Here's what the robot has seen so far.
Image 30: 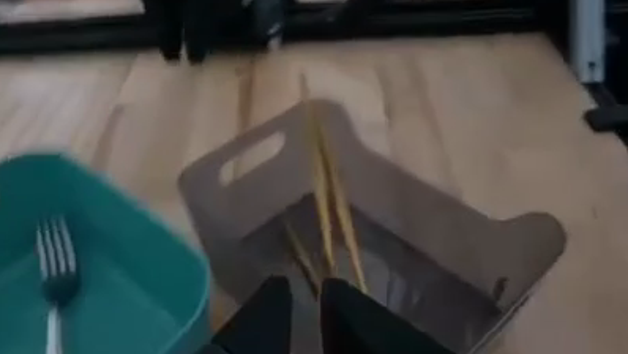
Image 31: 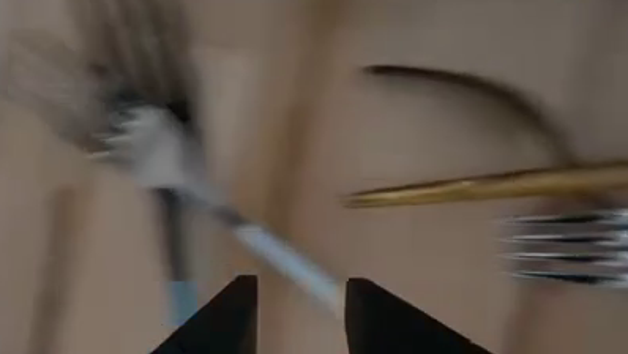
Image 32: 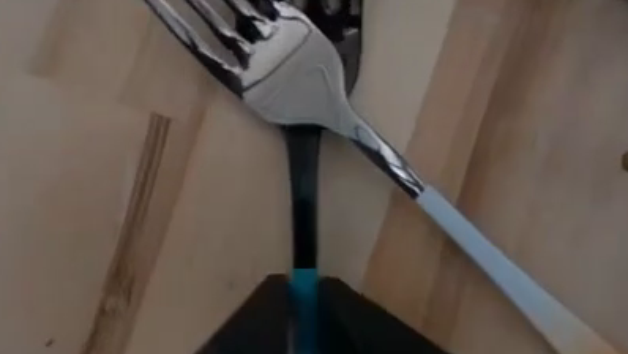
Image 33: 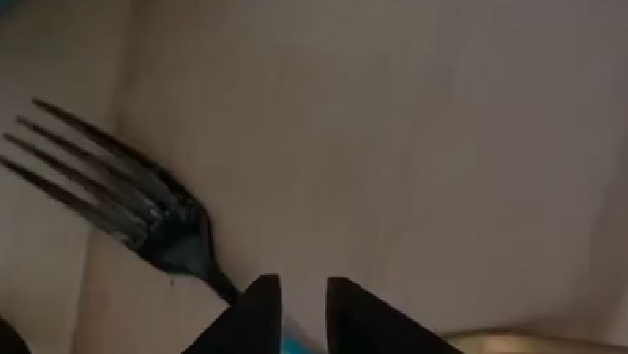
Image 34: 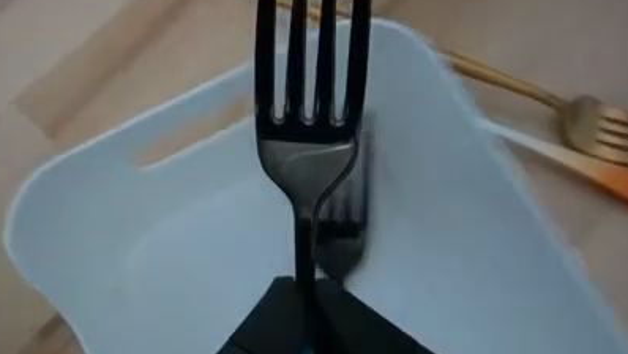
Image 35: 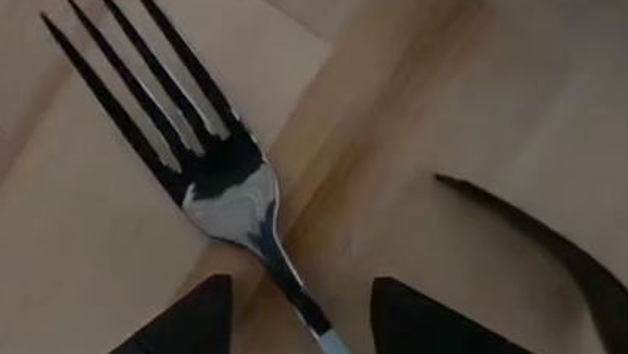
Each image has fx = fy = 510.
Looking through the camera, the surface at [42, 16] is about four inches away.
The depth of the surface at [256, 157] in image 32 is four inches.
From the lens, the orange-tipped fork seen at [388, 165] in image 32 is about four inches away.
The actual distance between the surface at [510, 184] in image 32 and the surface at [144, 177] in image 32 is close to three inches.
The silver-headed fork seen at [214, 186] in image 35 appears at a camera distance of four inches.
